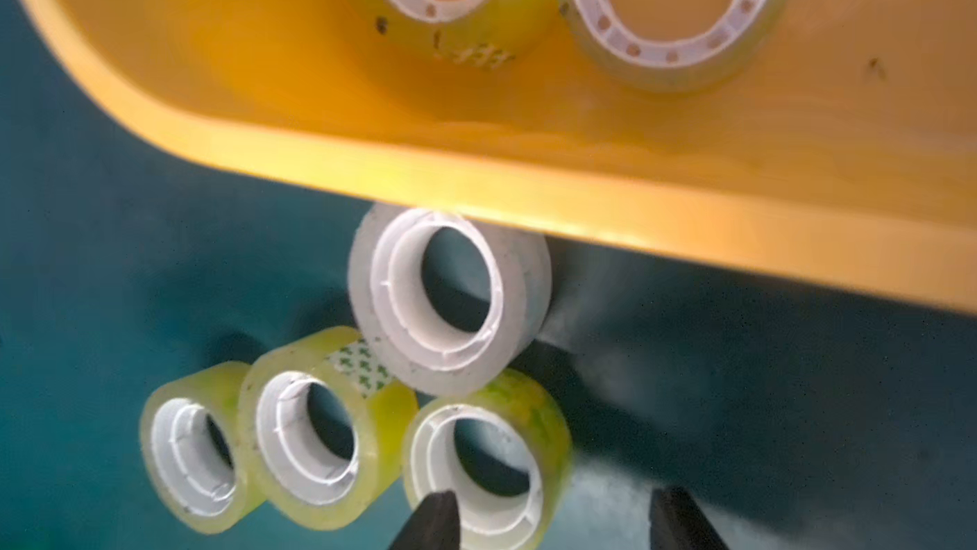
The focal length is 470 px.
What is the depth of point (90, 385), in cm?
18.2
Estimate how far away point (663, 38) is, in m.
0.10
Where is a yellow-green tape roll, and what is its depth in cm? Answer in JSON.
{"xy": [208, 491], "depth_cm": 14.6}
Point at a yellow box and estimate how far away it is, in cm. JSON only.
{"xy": [953, 144], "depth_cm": 8.6}
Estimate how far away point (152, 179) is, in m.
0.16
